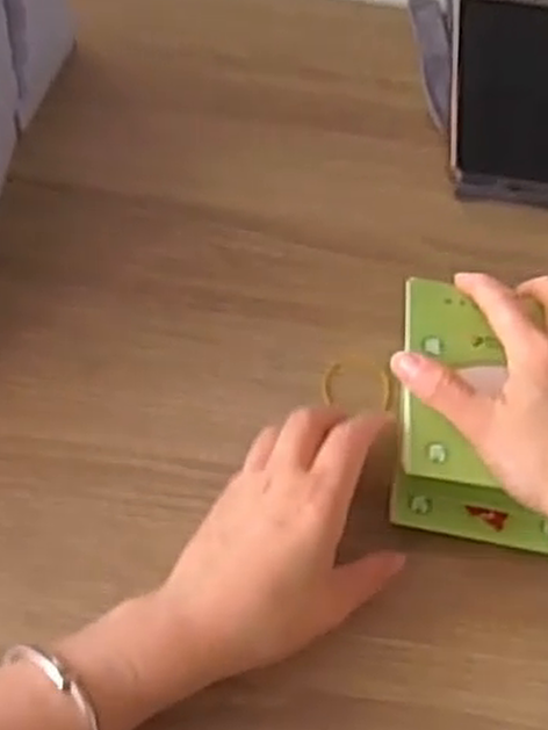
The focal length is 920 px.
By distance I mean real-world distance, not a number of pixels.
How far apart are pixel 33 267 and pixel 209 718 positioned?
0.857 feet

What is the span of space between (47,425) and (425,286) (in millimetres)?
202

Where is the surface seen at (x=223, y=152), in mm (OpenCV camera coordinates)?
(-31, -125, 571)

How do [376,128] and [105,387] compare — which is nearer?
[105,387]

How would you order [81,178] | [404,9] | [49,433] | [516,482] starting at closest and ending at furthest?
[516,482]
[49,433]
[81,178]
[404,9]

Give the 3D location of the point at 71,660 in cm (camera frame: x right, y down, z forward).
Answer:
(-7.7, 11.3, 33.5)

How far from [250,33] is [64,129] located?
158 millimetres

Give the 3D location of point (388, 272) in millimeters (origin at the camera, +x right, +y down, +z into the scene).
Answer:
(62, -49, 519)

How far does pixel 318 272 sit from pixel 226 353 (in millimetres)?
73

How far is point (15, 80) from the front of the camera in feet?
1.72

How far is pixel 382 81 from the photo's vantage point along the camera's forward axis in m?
0.60

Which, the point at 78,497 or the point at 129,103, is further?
the point at 129,103

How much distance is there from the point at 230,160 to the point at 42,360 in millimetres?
180

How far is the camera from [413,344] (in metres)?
0.46

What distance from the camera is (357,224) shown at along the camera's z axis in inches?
22.21

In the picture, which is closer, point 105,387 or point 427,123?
point 105,387

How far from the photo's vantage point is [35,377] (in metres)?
0.47

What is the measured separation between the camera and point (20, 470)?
43.7 centimetres

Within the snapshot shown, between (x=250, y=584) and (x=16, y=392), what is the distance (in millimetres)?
172

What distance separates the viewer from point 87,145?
0.55 metres

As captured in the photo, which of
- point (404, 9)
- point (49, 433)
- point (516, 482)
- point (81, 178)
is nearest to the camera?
point (516, 482)

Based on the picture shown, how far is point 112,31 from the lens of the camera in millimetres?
616

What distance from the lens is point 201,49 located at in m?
0.62
